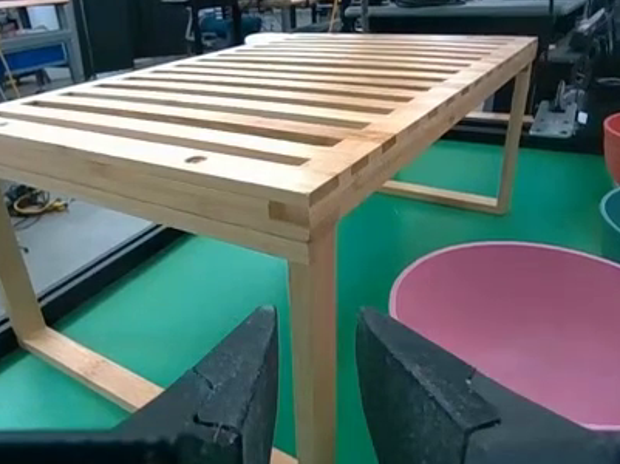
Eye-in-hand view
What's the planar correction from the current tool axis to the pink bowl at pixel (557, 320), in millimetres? 159 right, then 91 down
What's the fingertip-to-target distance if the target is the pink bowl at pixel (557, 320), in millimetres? 247
